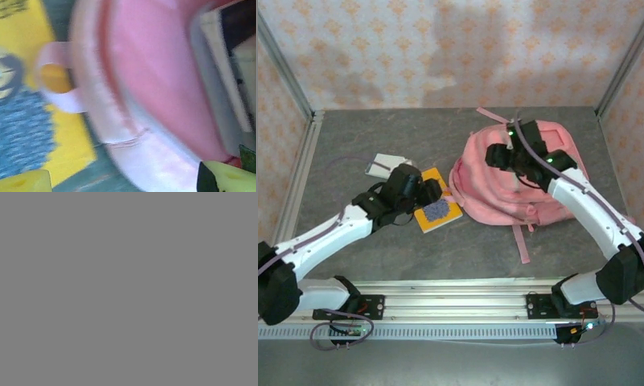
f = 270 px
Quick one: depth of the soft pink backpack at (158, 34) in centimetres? 29.5cm.
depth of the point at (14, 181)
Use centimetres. It's about 8.2cm away.
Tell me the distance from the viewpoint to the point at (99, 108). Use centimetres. Roughly 22.1cm.
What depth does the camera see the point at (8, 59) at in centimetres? Roughly 21.2cm.
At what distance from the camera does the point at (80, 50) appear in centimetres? Around 21.5cm.
